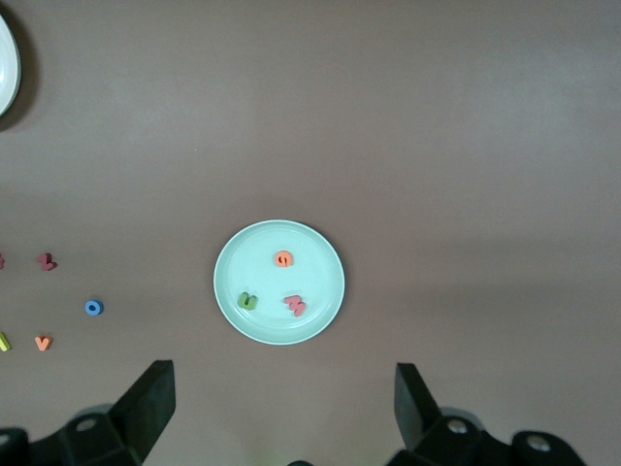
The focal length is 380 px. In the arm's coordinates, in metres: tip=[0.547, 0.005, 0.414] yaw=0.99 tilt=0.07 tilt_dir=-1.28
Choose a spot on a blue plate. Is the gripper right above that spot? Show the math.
Blue plate: at (253, 286)
Going straight down, the gripper lands at: (315, 227)
Gap right in the picture ≈ -0.098 m
Gap up in the picture ≈ -0.093 m
Picture right, in the arm's axes = (cos(yaw), sin(yaw)) = (cos(0.99), sin(0.99)) = (0.549, 0.836)
Picture up, in the arm's axes = (-sin(yaw), cos(yaw)) = (-0.836, 0.549)
Move = gap right × picture right + gap up × picture up = -0.098 × (0.549, 0.836) + (-0.093) × (-0.836, 0.549) = (0.024, -0.133) m
Target = tip + move = (0.547, 0.005) + (0.024, -0.133) = (0.571, -0.128) m
Distance to move = √(0.024² + (-0.133)²) = 0.135 m
Lined up (within 0.02 m)? 0.135 ≥ 0.02, so no
